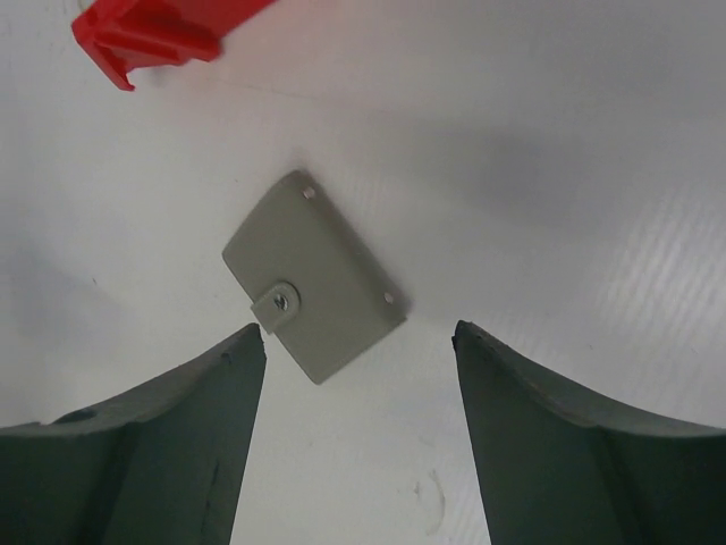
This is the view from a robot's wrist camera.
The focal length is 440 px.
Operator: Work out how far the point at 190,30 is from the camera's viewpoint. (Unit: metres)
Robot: 0.234 metres
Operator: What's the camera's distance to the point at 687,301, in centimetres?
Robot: 18.9 centimetres
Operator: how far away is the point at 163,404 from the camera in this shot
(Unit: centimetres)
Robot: 7.9 centimetres
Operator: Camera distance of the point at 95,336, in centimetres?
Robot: 38.3 centimetres
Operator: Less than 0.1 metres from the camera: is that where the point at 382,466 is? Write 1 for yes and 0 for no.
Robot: 0
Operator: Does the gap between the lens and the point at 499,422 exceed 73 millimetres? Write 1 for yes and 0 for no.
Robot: 1
